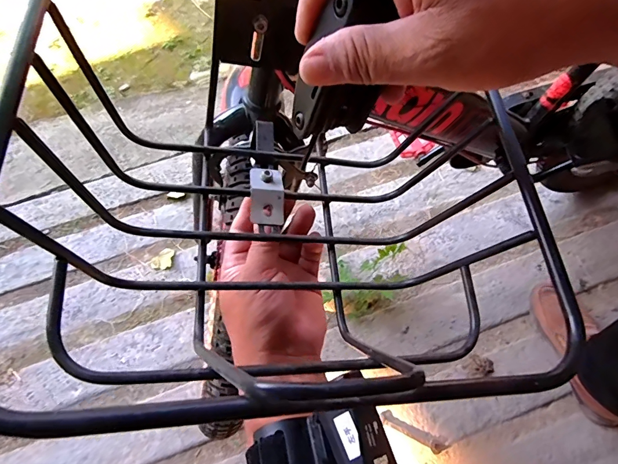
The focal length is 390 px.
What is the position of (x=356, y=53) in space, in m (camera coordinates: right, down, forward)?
(0.021, -0.079, 0.173)

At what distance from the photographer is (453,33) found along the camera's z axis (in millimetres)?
150

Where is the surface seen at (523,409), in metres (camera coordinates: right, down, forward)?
(0.393, 0.324, 0.716)

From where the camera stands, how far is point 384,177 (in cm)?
99.2

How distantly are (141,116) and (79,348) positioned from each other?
72.8 cm

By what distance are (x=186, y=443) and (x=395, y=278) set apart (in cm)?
52.3

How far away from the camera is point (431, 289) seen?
2.745 ft

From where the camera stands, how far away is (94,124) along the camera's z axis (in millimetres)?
1238

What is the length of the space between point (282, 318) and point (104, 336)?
2.288 feet

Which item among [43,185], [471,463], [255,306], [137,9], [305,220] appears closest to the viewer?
[255,306]

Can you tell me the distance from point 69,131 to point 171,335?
0.76 metres

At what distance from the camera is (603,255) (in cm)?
86.1

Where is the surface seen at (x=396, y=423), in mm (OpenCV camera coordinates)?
(160, 348, 713)

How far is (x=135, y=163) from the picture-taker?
1101 mm

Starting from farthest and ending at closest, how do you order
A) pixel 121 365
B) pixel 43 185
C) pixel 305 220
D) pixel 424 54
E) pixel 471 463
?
pixel 43 185
pixel 121 365
pixel 471 463
pixel 305 220
pixel 424 54

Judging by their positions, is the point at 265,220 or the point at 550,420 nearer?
the point at 265,220

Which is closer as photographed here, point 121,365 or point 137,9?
point 121,365

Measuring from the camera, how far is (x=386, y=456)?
0.24 m

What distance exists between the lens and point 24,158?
1.12 metres

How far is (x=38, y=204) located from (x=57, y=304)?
1032 millimetres

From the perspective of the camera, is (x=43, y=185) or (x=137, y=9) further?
(x=137, y=9)

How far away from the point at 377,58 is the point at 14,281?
1043 millimetres

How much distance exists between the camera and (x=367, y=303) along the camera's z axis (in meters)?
0.83
